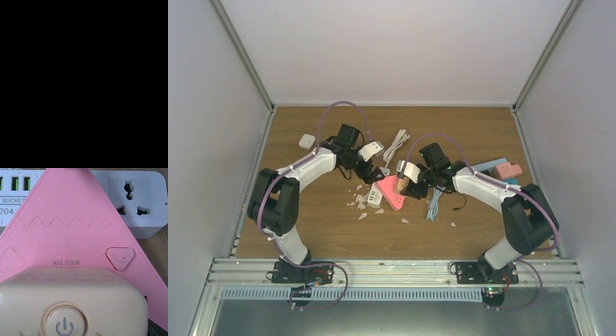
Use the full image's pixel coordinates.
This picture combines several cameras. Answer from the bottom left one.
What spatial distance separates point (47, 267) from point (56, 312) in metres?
0.055

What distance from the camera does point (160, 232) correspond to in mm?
203

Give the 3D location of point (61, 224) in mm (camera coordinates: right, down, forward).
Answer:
(-13, -16, 128)

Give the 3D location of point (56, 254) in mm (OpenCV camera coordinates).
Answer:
(-17, 2, 128)

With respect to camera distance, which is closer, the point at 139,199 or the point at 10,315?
the point at 10,315

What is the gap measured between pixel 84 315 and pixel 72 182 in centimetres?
8.5

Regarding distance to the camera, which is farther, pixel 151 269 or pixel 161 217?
pixel 161 217

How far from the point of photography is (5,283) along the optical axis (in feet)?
0.245

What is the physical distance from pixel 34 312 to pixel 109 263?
0.070 metres

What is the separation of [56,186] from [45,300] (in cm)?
7.9

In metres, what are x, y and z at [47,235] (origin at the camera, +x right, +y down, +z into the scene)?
(-0.022, -0.010, 0.127)

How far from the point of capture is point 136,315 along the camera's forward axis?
2.94 inches

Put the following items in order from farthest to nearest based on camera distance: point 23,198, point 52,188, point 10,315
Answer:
point 23,198
point 52,188
point 10,315

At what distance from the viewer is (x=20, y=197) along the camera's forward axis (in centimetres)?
16.2

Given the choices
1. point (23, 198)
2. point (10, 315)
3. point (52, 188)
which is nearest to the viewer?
point (10, 315)

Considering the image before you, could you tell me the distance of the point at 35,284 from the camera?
74 millimetres

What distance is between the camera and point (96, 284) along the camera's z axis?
0.077m

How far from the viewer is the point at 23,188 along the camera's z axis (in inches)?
6.46

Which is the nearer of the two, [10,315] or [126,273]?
[10,315]

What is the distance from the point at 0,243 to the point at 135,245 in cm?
8.2

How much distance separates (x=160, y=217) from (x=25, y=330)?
0.140 metres

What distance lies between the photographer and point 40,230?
127 millimetres

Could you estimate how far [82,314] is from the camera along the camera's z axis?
0.235ft
